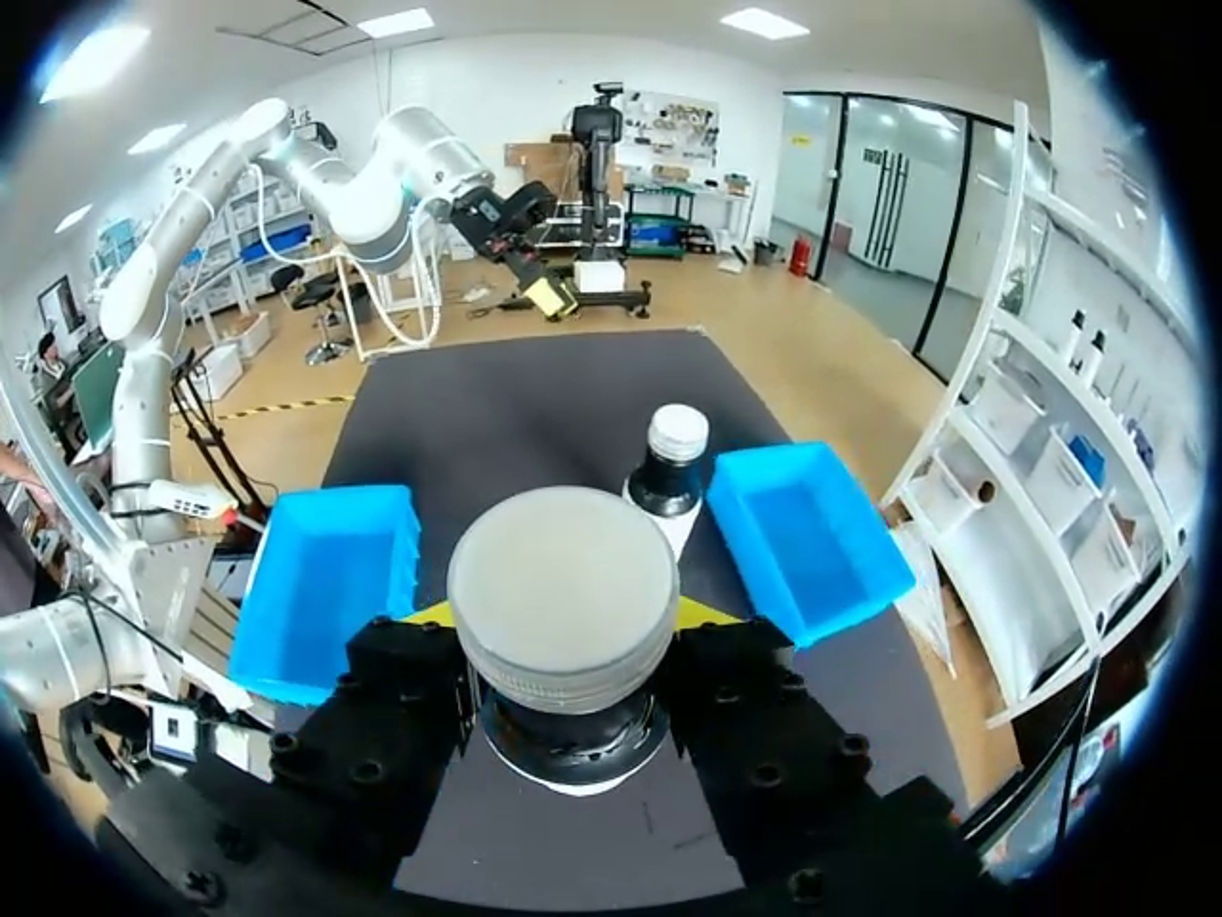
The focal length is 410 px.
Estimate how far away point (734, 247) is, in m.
3.759
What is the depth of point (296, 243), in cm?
285.0
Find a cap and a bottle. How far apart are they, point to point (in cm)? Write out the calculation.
Cap: pixel (676, 428), depth ≈ 26.7 cm
Bottle: pixel (669, 488), depth ≈ 29.0 cm
Difference in the image plane ≈ 4.2 cm
Depth difference = 29.0 − 26.7 = 2.3 cm
Straight-line distance = √(difference in the image plane² + depth difference²) = √(4.2² + 2.3²) = 4.8 cm
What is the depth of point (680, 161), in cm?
353.6
